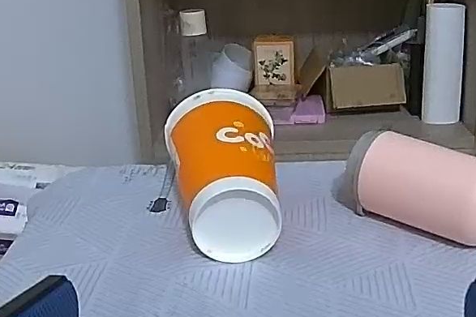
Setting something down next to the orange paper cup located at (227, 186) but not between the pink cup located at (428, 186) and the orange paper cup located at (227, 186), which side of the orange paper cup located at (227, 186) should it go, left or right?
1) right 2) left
2) left

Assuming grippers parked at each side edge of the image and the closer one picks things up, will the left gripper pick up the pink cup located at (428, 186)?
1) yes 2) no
2) no

